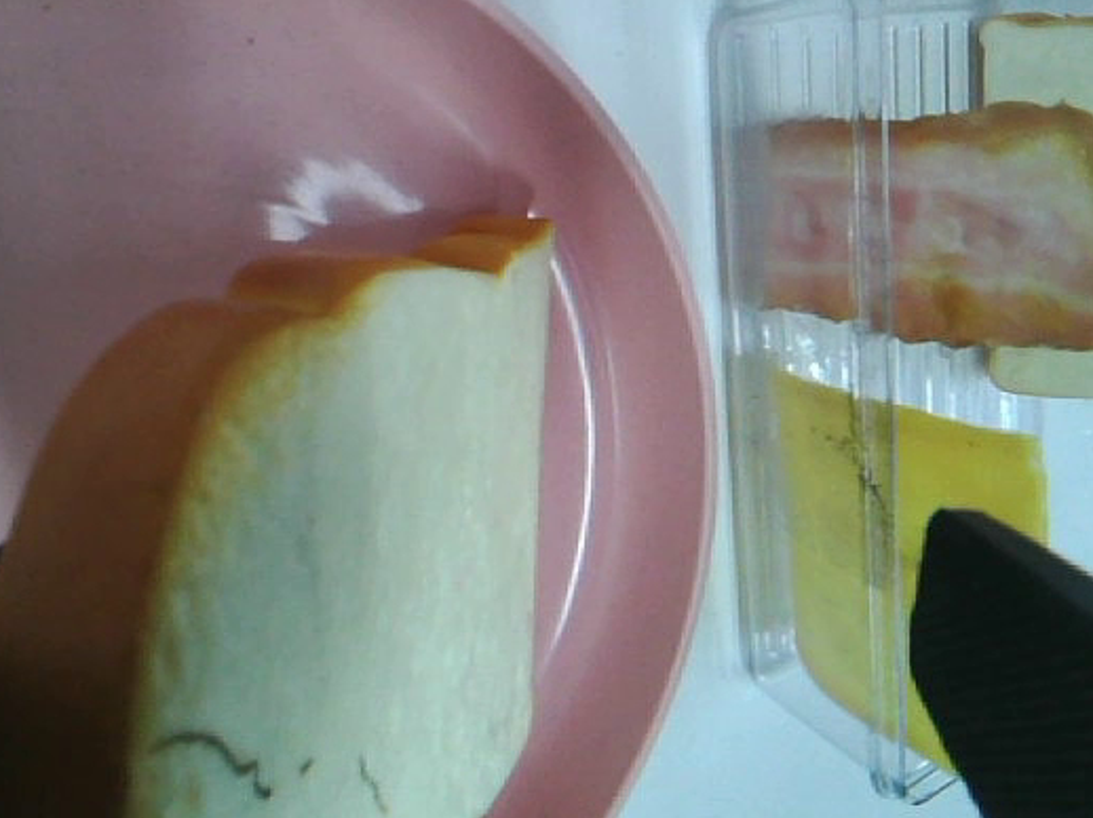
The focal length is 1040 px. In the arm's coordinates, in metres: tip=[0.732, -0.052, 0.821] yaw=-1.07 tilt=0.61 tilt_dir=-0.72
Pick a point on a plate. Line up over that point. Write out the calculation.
Plate: at (123, 76)
Spot straight below the gripper: (245, 423)
Error right in the picture ≈ -0.018 m
Error up in the picture ≈ 0.060 m
Picture right, in the arm's axes = (cos(yaw), sin(yaw)) = (cos(-1.07), sin(-1.07)) = (0.480, -0.877)
Picture up, in the arm's axes = (-sin(yaw), cos(yaw)) = (0.877, 0.480)
Move = error right × picture right + error up × picture up = -0.018 × (0.480, -0.877) + 0.060 × (0.877, 0.480) = (0.044, 0.045) m
Goal = tip + move = (0.732, -0.052) + (0.044, 0.045) = (0.776, -0.007) m
Length of the move = √(0.044² + 0.045²) = 0.063 m
Lined up already (within 0.02 m)? 0.063 ≥ 0.02, so no
